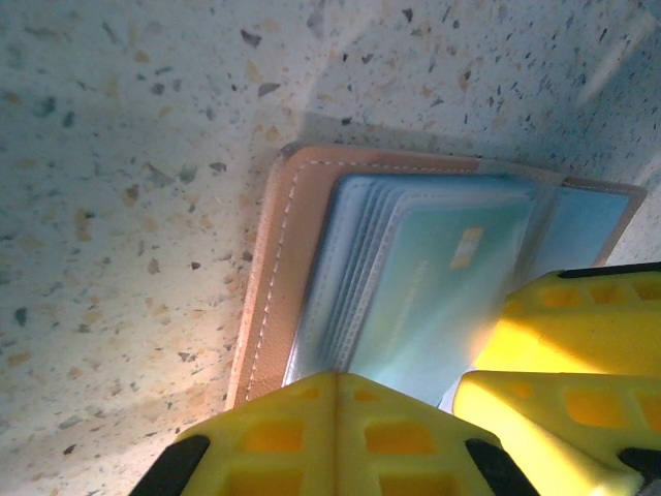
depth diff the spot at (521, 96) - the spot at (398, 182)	2.8 cm.
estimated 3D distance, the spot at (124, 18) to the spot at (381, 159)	4.6 cm.
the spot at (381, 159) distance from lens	7.7 cm.
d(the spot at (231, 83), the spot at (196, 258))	3.0 cm.
